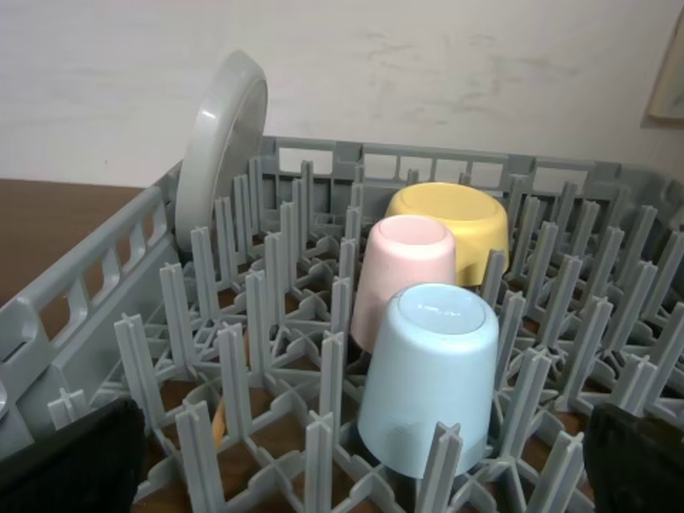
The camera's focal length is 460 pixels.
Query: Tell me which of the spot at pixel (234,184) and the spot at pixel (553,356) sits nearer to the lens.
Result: the spot at pixel (553,356)
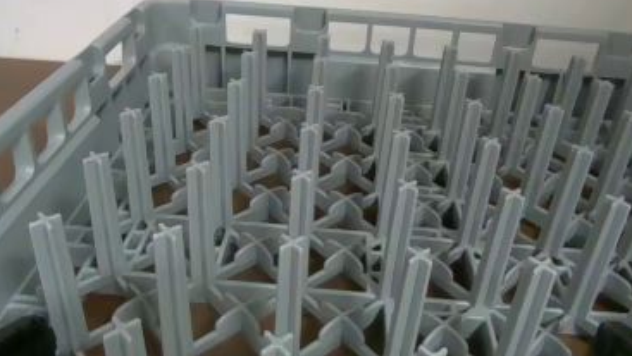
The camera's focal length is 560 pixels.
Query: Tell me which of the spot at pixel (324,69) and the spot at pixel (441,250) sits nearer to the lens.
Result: the spot at pixel (441,250)
